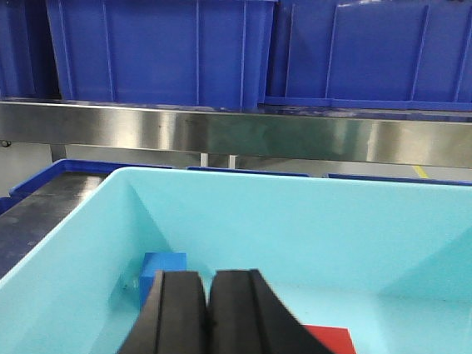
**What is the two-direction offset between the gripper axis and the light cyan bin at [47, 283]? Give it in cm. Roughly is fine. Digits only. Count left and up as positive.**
(9, -7)

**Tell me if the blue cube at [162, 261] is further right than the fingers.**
no

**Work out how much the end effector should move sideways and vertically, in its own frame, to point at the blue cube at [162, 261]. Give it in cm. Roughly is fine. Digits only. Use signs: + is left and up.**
(3, -10)

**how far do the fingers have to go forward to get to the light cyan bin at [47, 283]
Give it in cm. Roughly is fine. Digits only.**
10

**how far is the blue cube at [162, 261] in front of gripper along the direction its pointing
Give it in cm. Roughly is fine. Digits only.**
18

